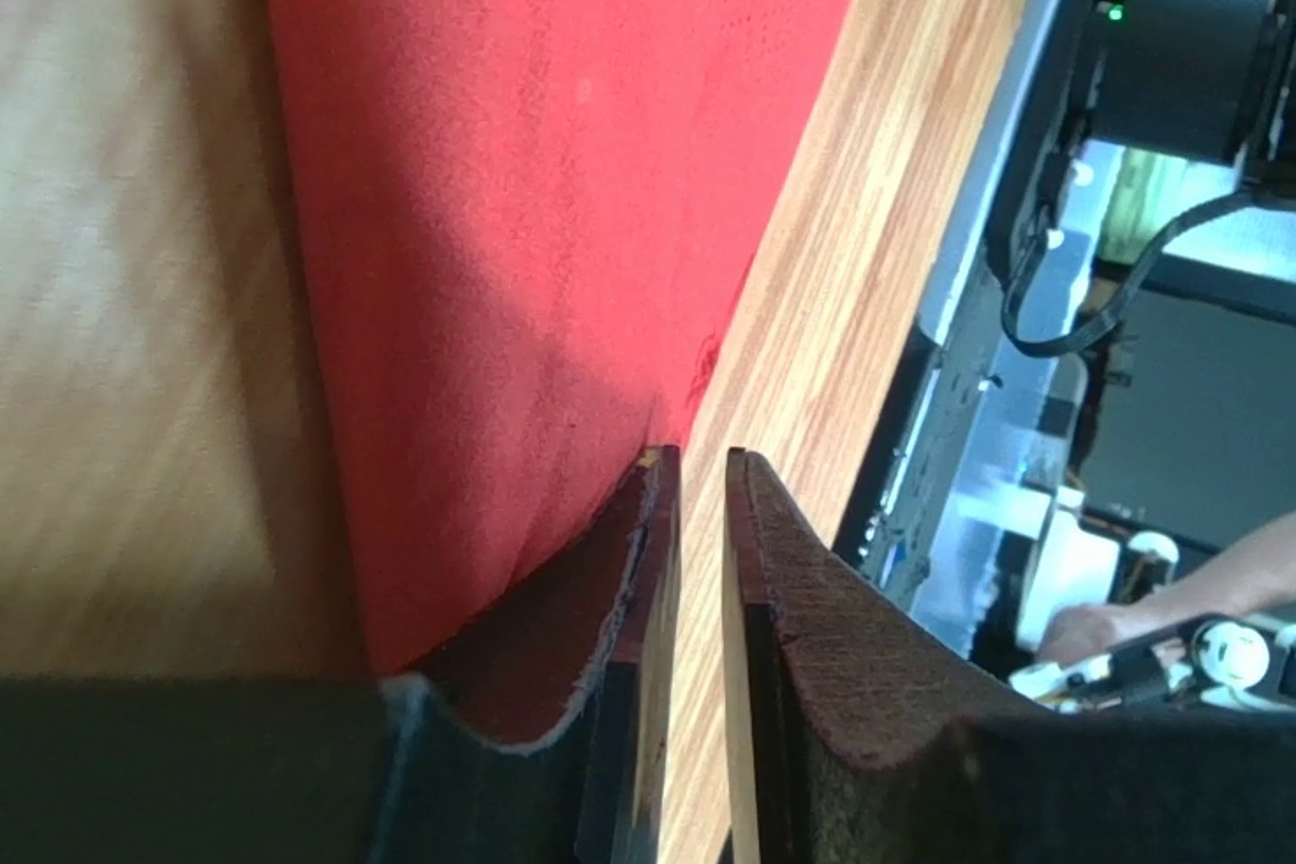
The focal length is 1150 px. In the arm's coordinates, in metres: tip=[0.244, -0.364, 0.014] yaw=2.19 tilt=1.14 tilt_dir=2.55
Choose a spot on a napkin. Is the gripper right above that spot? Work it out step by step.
Napkin: at (566, 87)
Spot straight below the gripper: (638, 461)
Offset right in the picture ≈ -0.026 m
Offset up in the picture ≈ 0.062 m
Picture right, in the arm's axes = (cos(yaw), sin(yaw)) = (cos(2.19), sin(2.19)) = (-0.580, 0.814)
Picture up, in the arm's axes = (-sin(yaw), cos(yaw)) = (-0.814, -0.580)
Move = offset right · picture right + offset up · picture up = -0.026 · (-0.580, 0.814) + 0.062 · (-0.814, -0.580) = (-0.035, -0.057) m
Goal = tip + move = (0.244, -0.364) + (-0.035, -0.057) = (0.209, -0.421) m
Distance to move = √((-0.035)² + (-0.057)²) = 0.067 m
Lined up (within 0.02 m)? 0.067 ≥ 0.02, so no
